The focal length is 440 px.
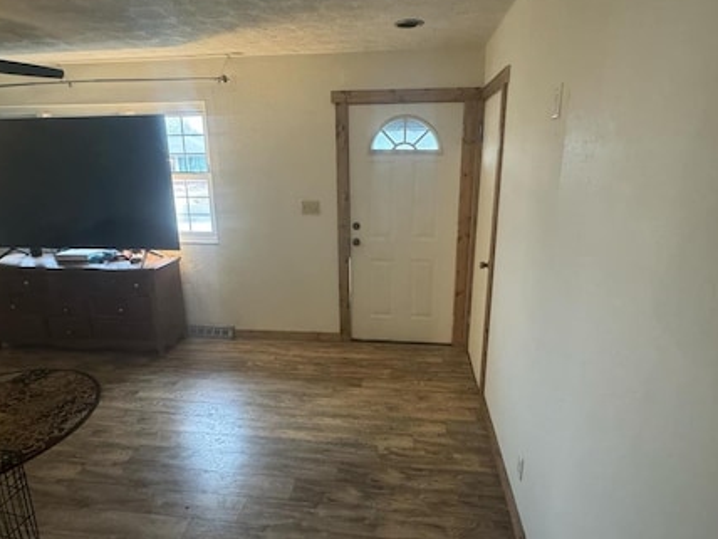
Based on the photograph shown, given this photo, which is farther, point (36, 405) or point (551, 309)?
point (36, 405)

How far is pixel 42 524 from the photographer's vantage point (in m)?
2.03

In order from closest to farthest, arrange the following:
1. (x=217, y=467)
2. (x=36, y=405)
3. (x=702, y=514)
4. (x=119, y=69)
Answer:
(x=702, y=514), (x=217, y=467), (x=36, y=405), (x=119, y=69)

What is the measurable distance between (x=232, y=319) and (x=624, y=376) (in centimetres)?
350

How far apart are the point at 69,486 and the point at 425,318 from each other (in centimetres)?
268

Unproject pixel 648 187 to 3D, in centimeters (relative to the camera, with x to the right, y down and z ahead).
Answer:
(63, -18, 96)

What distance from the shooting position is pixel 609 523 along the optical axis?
3.60 feet

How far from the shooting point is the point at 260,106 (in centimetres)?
352

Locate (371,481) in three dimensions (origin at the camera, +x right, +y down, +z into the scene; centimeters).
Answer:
(6, 110, 227)

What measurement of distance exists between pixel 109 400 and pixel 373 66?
3093 millimetres

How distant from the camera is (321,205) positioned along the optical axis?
366cm

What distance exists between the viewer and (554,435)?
5.03ft

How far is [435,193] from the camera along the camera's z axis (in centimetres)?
350

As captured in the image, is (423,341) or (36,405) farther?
(423,341)

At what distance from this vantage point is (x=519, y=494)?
197 cm

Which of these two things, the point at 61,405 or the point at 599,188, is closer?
the point at 599,188

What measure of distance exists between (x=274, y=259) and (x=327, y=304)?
621mm

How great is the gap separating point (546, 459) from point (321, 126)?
9.22ft

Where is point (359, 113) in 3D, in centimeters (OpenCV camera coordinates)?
(0, -122, 343)

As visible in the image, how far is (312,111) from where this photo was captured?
3.48 metres

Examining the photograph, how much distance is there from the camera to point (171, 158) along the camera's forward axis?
3.75 meters

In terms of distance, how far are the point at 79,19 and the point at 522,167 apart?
2518 millimetres

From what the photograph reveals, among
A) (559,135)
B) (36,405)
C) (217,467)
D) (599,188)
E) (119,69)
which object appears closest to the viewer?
(599,188)
